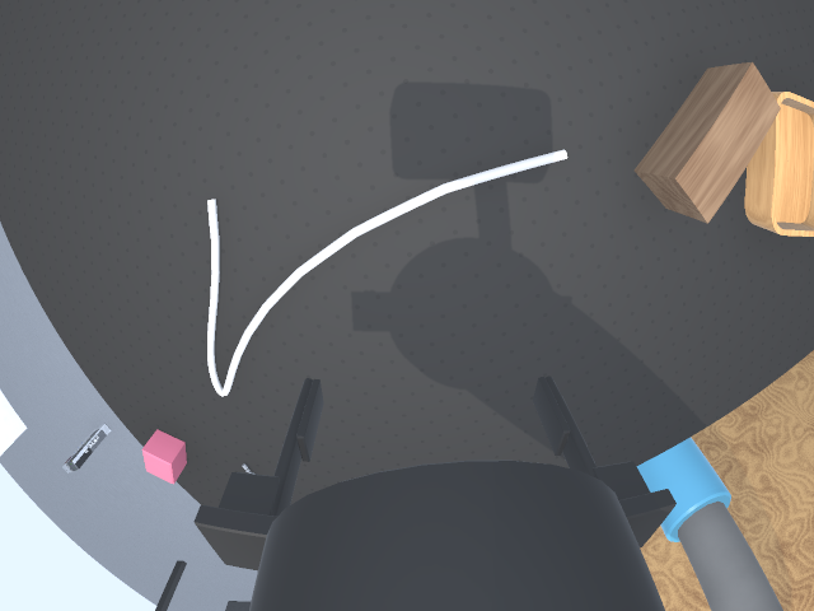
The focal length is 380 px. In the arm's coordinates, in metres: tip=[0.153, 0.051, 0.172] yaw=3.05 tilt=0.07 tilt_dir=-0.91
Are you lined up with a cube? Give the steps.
Cube: at (164, 456)
Where the gripper would land: (427, 292)
Error right in the picture ≈ -0.211 m
Error up in the picture ≈ -0.139 m
Picture right, in the arm's axes = (cos(yaw), sin(yaw)) = (cos(3.05), sin(3.05)) = (-0.996, 0.091)
Picture up, in the arm's axes = (-sin(yaw), cos(yaw)) = (-0.091, -0.996)
Move = error right × picture right + error up × picture up = -0.211 × (-0.996, 0.091) + (-0.139) × (-0.091, -0.996) = (0.223, 0.119) m
New position = tip + move = (0.153, 0.051) + (0.223, 0.119) = (0.376, 0.170) m
Length of the move = √(0.223² + 0.119²) = 0.253 m
Lined up (within 0.02 m)? 0.253 ≥ 0.02, so no
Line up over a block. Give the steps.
Block: at (710, 140)
Where the gripper would land: (427, 292)
Error right in the picture ≈ 0.137 m
Error up in the picture ≈ 0.103 m
Picture right, in the arm's axes = (cos(yaw), sin(yaw)) = (cos(3.05), sin(3.05)) = (-0.996, 0.091)
Picture up, in the arm's axes = (-sin(yaw), cos(yaw)) = (-0.091, -0.996)
Move = error right × picture right + error up × picture up = 0.137 × (-0.996, 0.091) + 0.103 × (-0.091, -0.996) = (-0.146, -0.090) m
New position = tip + move = (0.153, 0.051) + (-0.146, -0.090) = (0.007, -0.039) m
Length of the move = √((-0.146)² + (-0.090)²) = 0.172 m
Lined up already (within 0.02 m)? 0.172 ≥ 0.02, so no
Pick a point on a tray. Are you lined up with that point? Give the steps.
Tray: at (795, 171)
Where the gripper would land: (427, 292)
Error right in the picture ≈ 0.272 m
Error up in the picture ≈ 0.109 m
Picture right, in the arm's axes = (cos(yaw), sin(yaw)) = (cos(3.05), sin(3.05)) = (-0.996, 0.091)
Picture up, in the arm's axes = (-sin(yaw), cos(yaw)) = (-0.091, -0.996)
Move = error right × picture right + error up × picture up = 0.272 × (-0.996, 0.091) + 0.109 × (-0.091, -0.996) = (-0.281, -0.084) m
New position = tip + move = (0.153, 0.051) + (-0.281, -0.084) = (-0.128, -0.033) m
Length of the move = √((-0.281)² + (-0.084)²) = 0.293 m
Lined up (within 0.02 m)? 0.293 ≥ 0.02, so no
